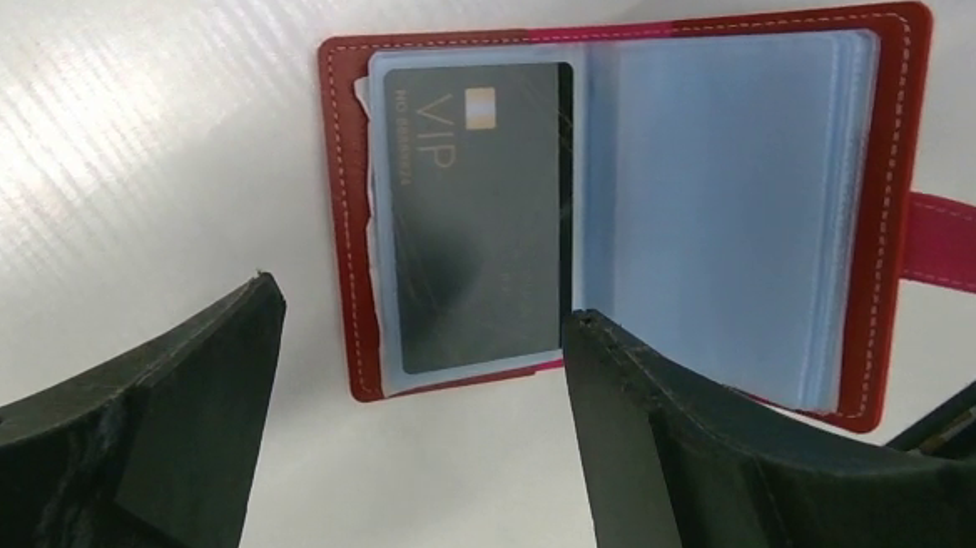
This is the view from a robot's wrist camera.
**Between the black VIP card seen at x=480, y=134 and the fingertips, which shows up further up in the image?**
the black VIP card seen at x=480, y=134

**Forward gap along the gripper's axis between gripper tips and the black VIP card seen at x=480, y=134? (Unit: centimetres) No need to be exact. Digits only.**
6

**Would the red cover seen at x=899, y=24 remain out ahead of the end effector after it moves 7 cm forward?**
no

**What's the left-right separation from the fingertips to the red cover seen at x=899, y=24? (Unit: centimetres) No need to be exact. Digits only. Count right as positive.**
10

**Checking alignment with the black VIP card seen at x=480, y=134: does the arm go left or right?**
right

